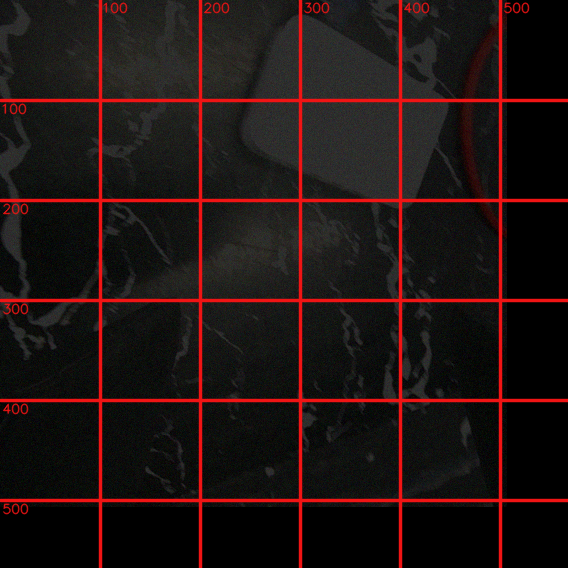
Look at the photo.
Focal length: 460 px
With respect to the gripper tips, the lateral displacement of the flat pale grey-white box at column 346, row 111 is 0.016 metres to the right.
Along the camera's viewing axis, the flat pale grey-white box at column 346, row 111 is 0.236 metres out.
